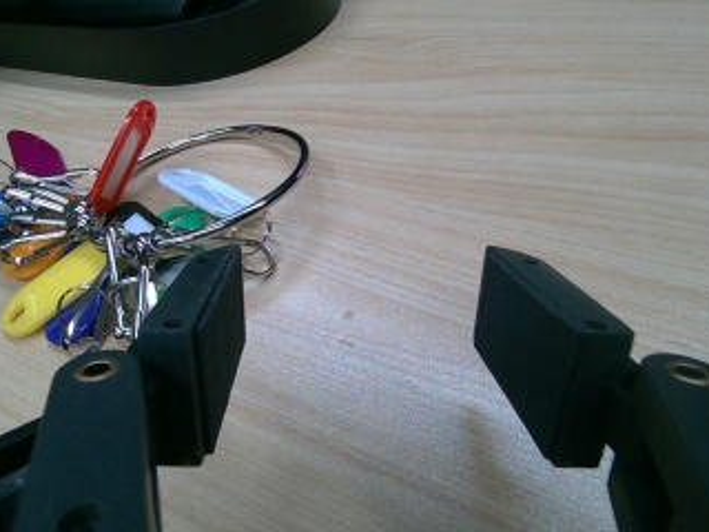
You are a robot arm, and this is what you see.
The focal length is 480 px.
[request] How far from the camera would you say the surface at (444, 41) is? Round it.
[reply] roughly 24cm
[request] Work out how far the keys at (76, 236) is from the camera's viewpoint. Round it.
[reply] roughly 16cm
[request] What's the camera depth reading for the surface at (652, 466)? Round it.
[reply] roughly 7cm
[request] How far is the keys at (76, 236) from the surface at (444, 41)? Round it.
[reply] roughly 19cm
[request] How far from the camera would you say the surface at (535, 342) is? Round it.
[reply] roughly 8cm
[request] With the surface at (111, 502) as zero, what's the depth of the surface at (373, 116)? Round it.
[reply] roughly 16cm
[request] Depth-wise, the surface at (641, 233) or the surface at (455, 360): which comes first?
[reply] the surface at (455, 360)
